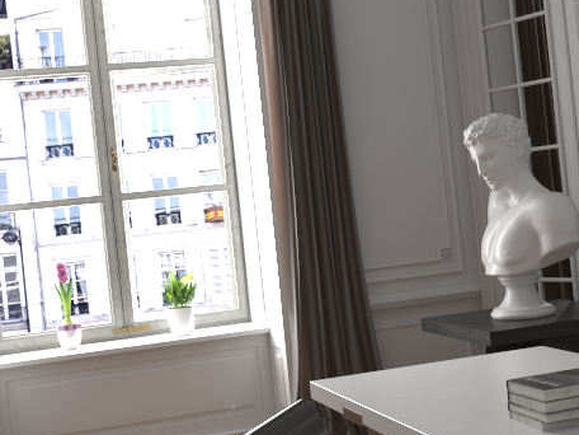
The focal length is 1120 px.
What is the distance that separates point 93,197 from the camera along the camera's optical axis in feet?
20.7

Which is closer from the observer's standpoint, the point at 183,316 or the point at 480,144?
the point at 480,144

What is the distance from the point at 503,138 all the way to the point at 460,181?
1.24 metres

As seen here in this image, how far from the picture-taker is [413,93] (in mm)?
6109

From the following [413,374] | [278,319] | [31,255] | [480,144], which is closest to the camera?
[413,374]

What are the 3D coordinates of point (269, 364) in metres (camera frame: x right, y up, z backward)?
(-0.11, -0.81, -6.24)

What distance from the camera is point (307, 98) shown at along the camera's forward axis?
230 inches

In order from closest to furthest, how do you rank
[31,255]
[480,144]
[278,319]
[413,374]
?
[413,374] < [480,144] < [278,319] < [31,255]

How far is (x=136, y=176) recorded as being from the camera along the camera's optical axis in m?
9.24

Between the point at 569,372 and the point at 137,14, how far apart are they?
6.92m

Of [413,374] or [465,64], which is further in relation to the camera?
[465,64]

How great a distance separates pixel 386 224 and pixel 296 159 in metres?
0.65

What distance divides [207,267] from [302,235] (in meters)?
3.63

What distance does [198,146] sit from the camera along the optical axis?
9.32 meters

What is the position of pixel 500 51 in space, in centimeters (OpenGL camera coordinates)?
(111, 87, -582)

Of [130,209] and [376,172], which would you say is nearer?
[376,172]

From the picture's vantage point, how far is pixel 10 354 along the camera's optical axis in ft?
20.2

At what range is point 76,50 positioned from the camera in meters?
9.14

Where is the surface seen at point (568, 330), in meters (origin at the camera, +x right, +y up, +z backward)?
(1.18, -0.47, -4.73)

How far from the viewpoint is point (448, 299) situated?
20.0ft

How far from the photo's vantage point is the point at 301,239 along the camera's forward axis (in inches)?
229

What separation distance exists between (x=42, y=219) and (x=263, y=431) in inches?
276

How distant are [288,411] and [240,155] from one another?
3973 millimetres
